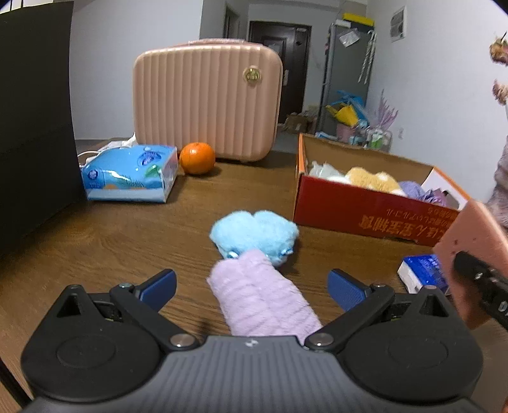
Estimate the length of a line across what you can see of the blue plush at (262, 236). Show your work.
Real size ≈ 8.7 cm
Endpoints: (211, 229), (295, 242)
Size in the image = √((295 - 211)² + (242 - 229)²) = 85 px
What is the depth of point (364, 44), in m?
2.08
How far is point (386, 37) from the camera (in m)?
1.67
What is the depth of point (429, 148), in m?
1.12
